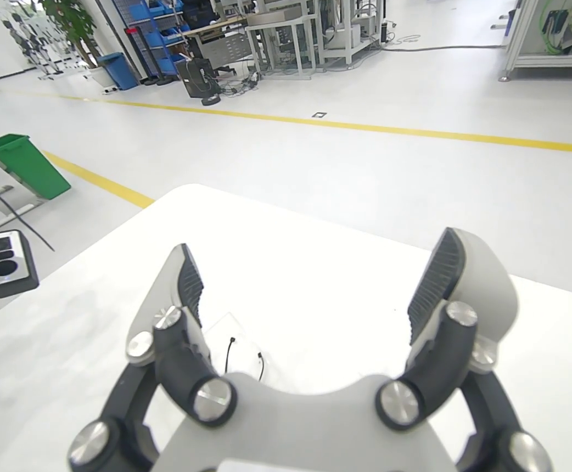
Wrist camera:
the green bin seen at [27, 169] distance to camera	2.00 m.
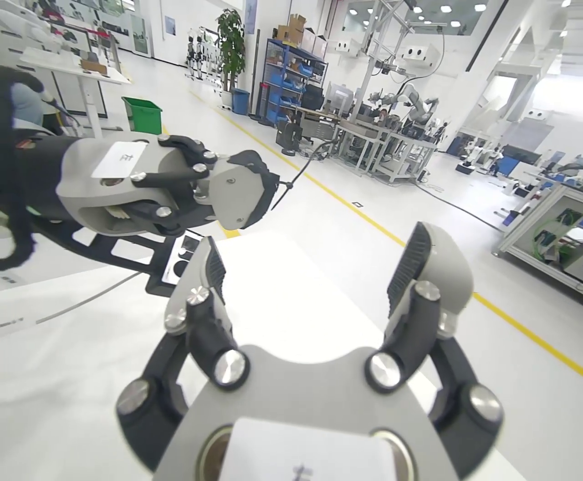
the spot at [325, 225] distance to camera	1.95 m.
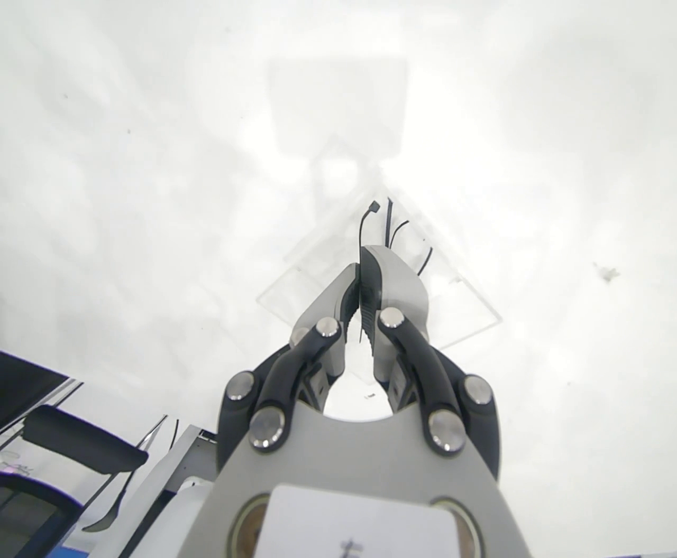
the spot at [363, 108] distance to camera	0.12 m.
